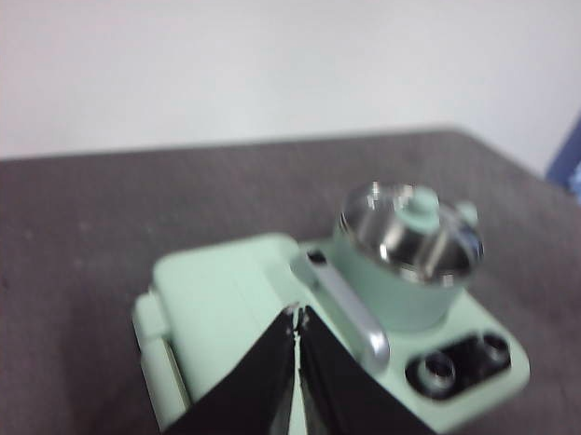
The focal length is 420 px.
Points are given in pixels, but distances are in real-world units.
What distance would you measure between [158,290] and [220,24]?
480 millimetres

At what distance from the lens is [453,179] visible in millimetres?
882

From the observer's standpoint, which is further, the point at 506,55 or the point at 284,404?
the point at 506,55

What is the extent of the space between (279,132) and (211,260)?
509 mm

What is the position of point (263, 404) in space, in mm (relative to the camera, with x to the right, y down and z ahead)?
(-5, 33, 74)

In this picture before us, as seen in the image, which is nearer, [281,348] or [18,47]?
[281,348]

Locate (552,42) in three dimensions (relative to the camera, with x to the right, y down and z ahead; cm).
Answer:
(72.6, -48.7, 116.8)

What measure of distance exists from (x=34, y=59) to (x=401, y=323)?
0.593 m

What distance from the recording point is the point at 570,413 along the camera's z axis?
47.5 cm

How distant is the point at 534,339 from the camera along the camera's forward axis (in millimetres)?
559

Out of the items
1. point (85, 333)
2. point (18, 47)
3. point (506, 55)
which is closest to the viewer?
point (85, 333)

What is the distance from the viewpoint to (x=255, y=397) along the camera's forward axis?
0.077 m

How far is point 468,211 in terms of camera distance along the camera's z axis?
0.562 m

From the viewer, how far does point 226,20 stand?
2.282 feet

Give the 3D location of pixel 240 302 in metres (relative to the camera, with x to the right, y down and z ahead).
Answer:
(-0.048, 0.081, 0.406)

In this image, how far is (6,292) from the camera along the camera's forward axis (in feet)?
1.537

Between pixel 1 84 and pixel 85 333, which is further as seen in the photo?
pixel 1 84

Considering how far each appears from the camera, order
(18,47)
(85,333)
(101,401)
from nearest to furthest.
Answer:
(101,401), (85,333), (18,47)

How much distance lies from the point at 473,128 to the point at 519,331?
0.821 metres

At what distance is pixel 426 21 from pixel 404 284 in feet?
2.359

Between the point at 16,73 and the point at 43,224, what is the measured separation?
0.716 feet

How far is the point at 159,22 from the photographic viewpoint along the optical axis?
64.7cm

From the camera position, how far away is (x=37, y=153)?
0.675 meters
